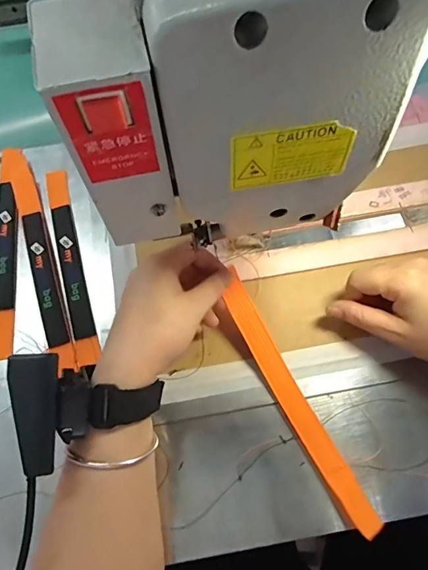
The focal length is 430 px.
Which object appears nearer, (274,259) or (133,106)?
(133,106)

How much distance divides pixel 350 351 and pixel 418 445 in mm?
87

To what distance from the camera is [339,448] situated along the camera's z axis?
33.7 centimetres

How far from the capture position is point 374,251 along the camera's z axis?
0.389 m

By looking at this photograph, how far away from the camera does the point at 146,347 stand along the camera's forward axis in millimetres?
285

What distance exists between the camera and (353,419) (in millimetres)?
342

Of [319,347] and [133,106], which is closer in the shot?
[133,106]

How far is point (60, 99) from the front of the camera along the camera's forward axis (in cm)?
16.0

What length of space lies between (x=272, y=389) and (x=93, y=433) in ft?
0.473

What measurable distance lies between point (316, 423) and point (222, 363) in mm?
87

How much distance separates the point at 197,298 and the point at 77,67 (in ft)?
0.613

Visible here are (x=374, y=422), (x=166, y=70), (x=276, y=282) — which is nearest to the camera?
(x=166, y=70)

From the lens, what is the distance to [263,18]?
0.149m

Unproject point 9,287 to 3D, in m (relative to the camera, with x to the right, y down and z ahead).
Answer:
(-0.189, 0.002, 0.393)

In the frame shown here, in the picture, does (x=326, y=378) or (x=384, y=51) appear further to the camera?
(x=326, y=378)

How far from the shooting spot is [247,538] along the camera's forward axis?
31.1cm

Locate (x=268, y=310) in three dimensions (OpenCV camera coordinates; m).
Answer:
(0.048, 0.023, 0.375)

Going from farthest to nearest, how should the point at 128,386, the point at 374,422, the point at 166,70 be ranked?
the point at 374,422
the point at 128,386
the point at 166,70

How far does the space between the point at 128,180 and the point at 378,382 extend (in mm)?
259

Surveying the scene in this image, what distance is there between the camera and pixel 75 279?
15.30 inches

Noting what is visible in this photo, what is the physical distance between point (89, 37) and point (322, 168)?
0.122m

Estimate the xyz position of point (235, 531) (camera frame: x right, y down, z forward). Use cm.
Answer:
(1.6, 18.1, 31.2)

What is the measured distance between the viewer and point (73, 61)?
15.8cm
